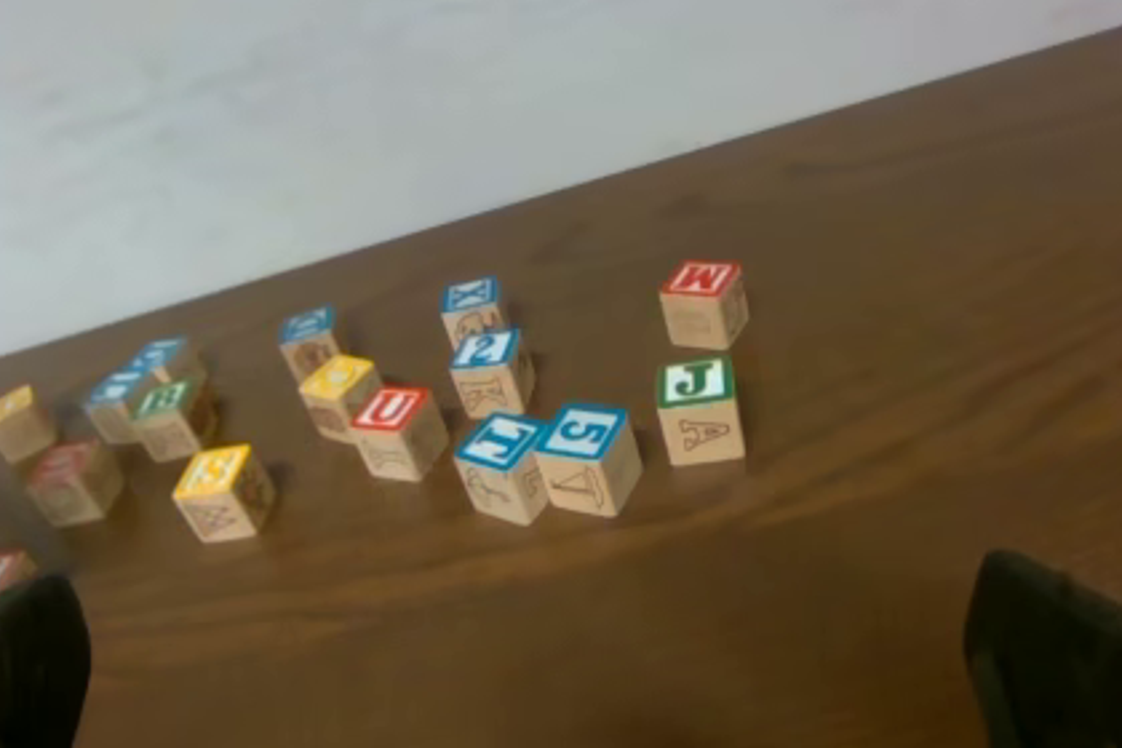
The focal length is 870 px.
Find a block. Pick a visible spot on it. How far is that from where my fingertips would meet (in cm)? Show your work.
Where the fingertips would meet: pixel (508, 649), depth: about 9.5 cm
Block: pixel (586, 452), depth: about 32.7 cm
Forward = object depth - fingertip depth = 32.7 - 9.5 = 23.2 cm
Right of the fingertips: about 2.9 cm
Down from the fingertips: about 1.1 cm
Distance = sqrt(forward^2 + right^2 + down^2) = sqrt(23.2^2 + 2.9^2 + 1.1^2) = 23.4 cm
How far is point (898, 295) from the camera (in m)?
0.41
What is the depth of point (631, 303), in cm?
46.5
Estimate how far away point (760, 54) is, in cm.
58.6
